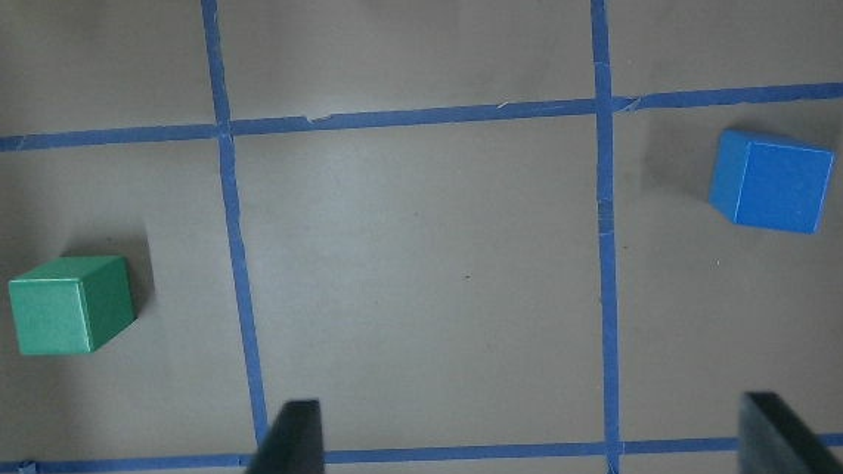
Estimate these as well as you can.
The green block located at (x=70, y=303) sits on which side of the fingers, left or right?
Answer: From what I can see, left.
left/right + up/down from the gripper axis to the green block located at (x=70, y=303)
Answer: Shift 261 millimeters to the left and 56 millimeters down.
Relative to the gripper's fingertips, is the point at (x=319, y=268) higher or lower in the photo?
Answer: The point at (x=319, y=268) is higher in the photo.
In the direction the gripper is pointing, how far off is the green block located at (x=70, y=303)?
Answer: 253 millimeters or so.
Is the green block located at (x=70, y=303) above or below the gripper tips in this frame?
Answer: In the frame, the green block located at (x=70, y=303) is above the gripper tips.
